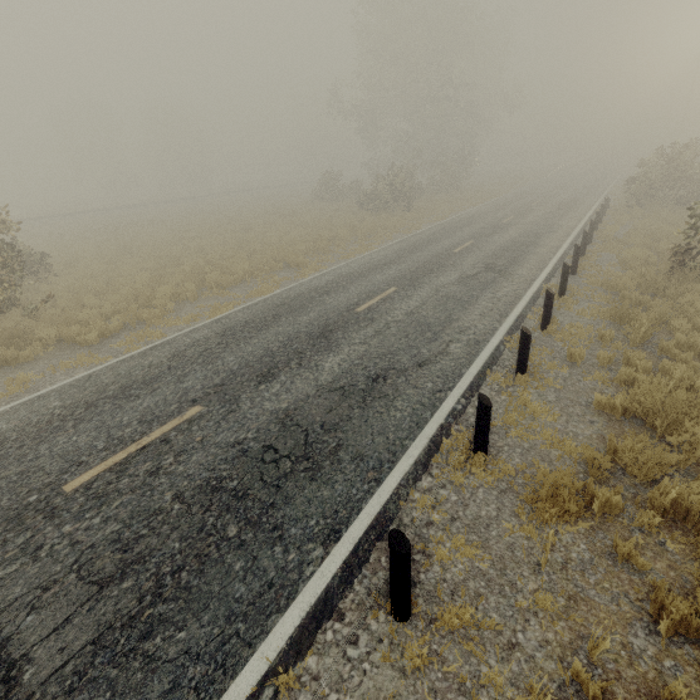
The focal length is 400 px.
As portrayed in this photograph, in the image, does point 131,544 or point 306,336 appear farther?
point 306,336

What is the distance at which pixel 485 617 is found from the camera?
3983 millimetres

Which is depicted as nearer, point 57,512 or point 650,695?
point 650,695

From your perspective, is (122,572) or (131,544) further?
(131,544)

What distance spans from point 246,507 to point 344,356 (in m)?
4.08

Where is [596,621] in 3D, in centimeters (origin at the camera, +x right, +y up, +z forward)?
(216, -238, 365)

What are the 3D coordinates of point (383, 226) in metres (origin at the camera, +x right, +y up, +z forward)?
(1.95, 7.16, 23.04)

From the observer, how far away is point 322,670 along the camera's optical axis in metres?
3.63

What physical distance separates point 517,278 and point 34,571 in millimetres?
13102

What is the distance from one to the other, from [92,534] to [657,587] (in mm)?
5957

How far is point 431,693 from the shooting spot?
3.47m

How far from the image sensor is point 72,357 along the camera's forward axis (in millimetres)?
9904

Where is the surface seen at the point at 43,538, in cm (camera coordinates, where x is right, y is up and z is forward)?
(-359, -220, 472)

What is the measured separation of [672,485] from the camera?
190 inches

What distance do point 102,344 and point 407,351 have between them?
7997 millimetres

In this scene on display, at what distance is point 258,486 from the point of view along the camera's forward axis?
533 cm

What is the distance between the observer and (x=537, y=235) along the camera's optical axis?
60.3 ft

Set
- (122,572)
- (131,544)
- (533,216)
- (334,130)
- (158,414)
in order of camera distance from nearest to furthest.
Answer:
(122,572), (131,544), (158,414), (533,216), (334,130)

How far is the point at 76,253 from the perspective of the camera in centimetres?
2095

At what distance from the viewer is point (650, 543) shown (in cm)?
460

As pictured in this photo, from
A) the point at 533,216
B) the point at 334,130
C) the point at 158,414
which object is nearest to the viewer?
the point at 158,414

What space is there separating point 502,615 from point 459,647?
55cm

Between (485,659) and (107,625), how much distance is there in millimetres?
3504
